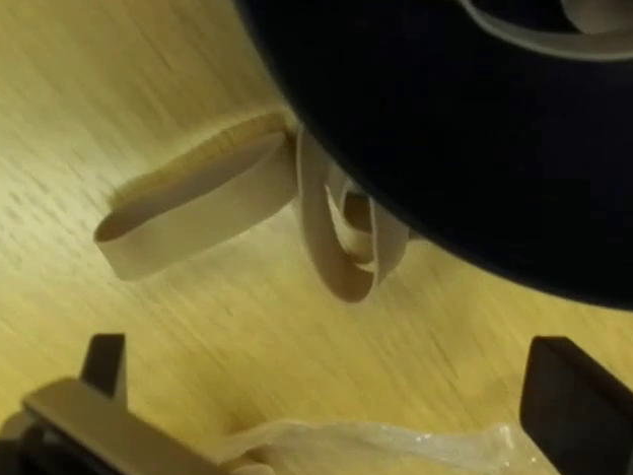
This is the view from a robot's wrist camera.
Does the gap between the lens and pixel (449, 429) exceed 30 cm?

no

What is the distance between pixel (7, 311) and pixel (45, 264), measured point to point?

roughly 2.1 cm

Judging from the image, how far is pixel (26, 173) from pixel (54, 210)?

roughly 1.2 cm

Check whether the distance from the camera to pixel (453, 346) is below 40 cm.

yes

How far from the camera would you say pixel (213, 255) is?

roughly 19.9 cm

